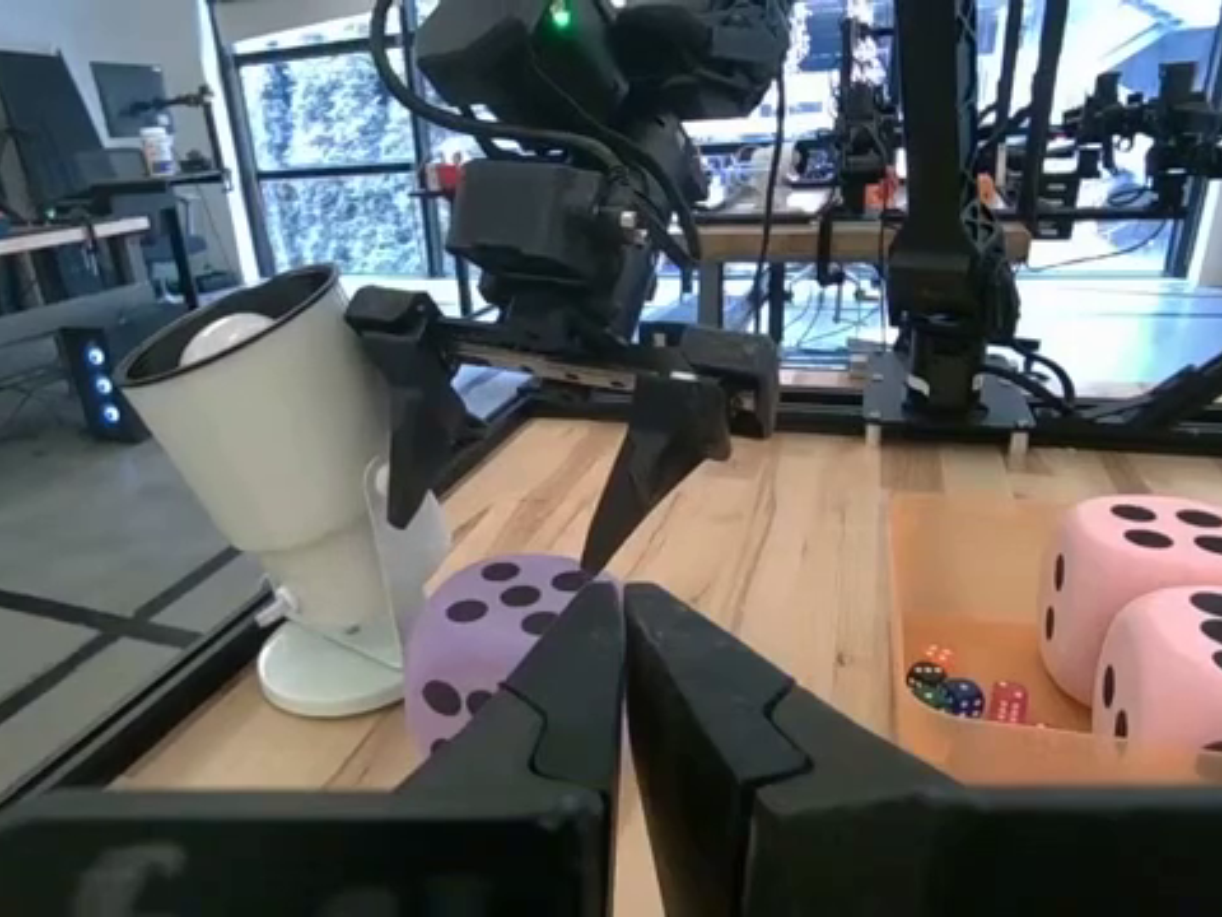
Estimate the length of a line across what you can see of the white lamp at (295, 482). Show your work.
Real size ≈ 20.8 cm
Opposite edges: (216, 305), (392, 700)
Size in pixels = √((392 - 216)² + (700 - 305)²) = 432 px
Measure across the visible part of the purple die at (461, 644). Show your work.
Real size ≈ 8.5 cm
Opposite edges: (405, 712), (536, 557)
Size in pixels = √((536 - 405)² + (712 - 557)²) = 203 px
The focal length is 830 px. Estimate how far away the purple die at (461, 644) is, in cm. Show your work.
Depth = focal length · real size / size in pixels = 830 · 8.5 / 203 = 34.8 cm
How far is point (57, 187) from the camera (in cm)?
348.4
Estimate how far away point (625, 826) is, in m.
0.326
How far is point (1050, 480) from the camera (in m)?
0.590
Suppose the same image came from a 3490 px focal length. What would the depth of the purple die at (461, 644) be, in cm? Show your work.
Depth = focal length · real size / size in pixels = 3490 · 8.5 / 203 = 146.1 cm
